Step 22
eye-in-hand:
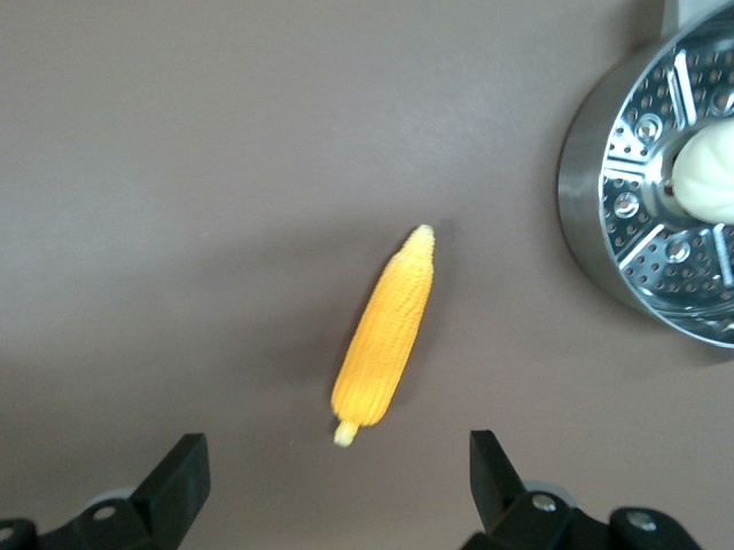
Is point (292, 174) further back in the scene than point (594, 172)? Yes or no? yes
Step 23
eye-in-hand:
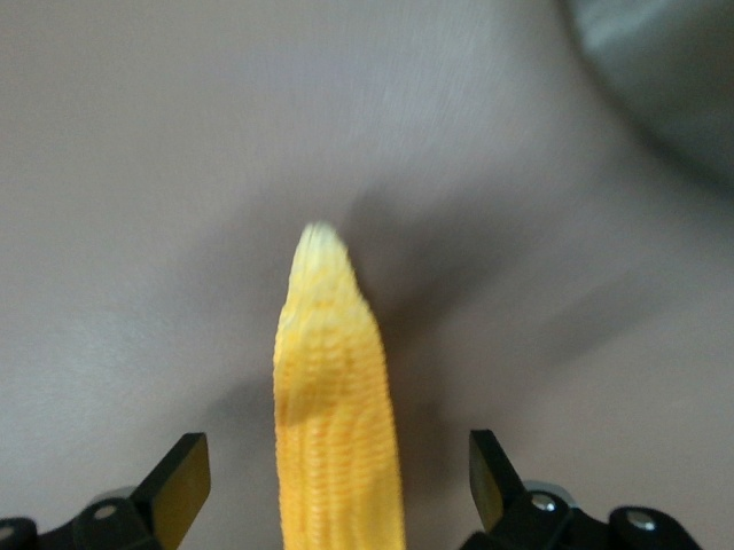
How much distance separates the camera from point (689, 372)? The distance from the camera to point (689, 372) comes out to 18.7 cm.
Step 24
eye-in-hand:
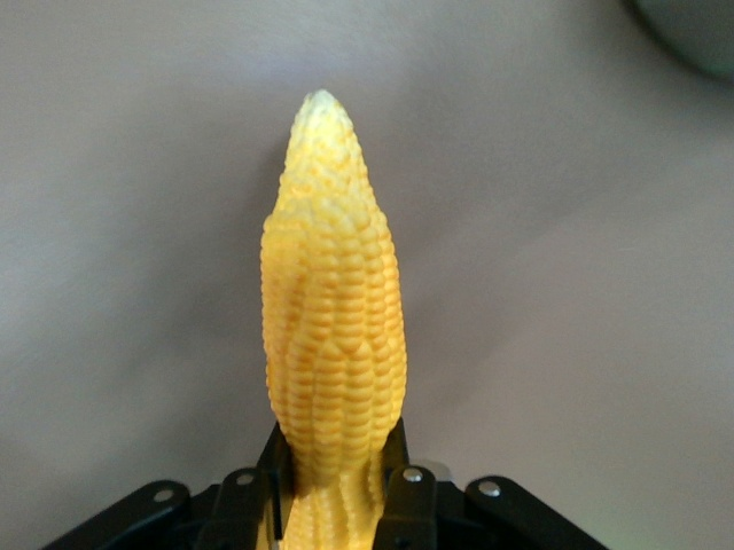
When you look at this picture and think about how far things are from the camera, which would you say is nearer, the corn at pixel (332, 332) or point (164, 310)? Out of the corn at pixel (332, 332) and point (164, 310), closest to the camera is the corn at pixel (332, 332).
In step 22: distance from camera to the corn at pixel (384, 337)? From where the picture was taken, the corn at pixel (384, 337) is about 36.3 cm away.
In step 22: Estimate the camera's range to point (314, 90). The depth of point (314, 90) is 35.8 cm.
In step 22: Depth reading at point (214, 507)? Point (214, 507) is at a depth of 44.7 cm.
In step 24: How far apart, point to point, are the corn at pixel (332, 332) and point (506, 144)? The straight-line distance between the corn at pixel (332, 332) and point (506, 144) is 13.3 cm.
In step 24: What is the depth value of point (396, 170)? The z-distance from the camera to point (396, 170) is 20.1 cm.
